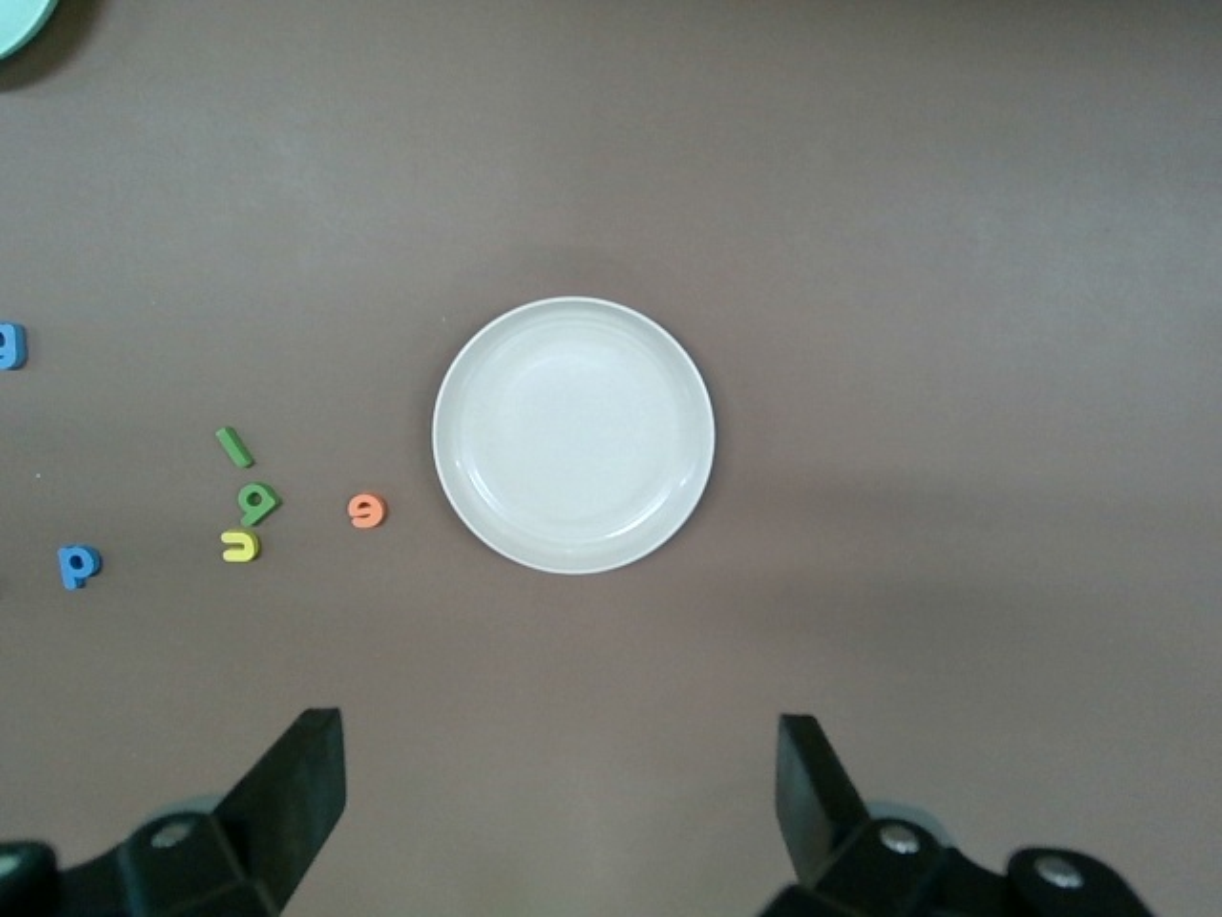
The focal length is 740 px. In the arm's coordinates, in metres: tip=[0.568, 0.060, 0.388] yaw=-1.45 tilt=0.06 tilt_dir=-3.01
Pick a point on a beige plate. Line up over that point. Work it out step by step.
Beige plate: pixel (573, 434)
Going straight down, the gripper lands at: (595, 450)
Gap right in the image ≈ -0.015 m
Gap up in the image ≈ 0.012 m
Image right, in the arm's axes = (cos(yaw), sin(yaw)) = (cos(-1.45), sin(-1.45)) = (0.121, -0.993)
Image up, in the arm's axes = (-sin(yaw), cos(yaw)) = (0.993, 0.121)
Move = gap right · image right + gap up · image up = -0.015 · (0.121, -0.993) + 0.012 · (0.993, 0.121) = (0.010, 0.016) m
New position = tip + move = (0.568, 0.060) + (0.010, 0.016) = (0.578, 0.076) m
Length of the move = √(0.010² + 0.016²) = 0.019 m
Already lined up (within 0.02 m)? 0.019 < 0.02, so yes
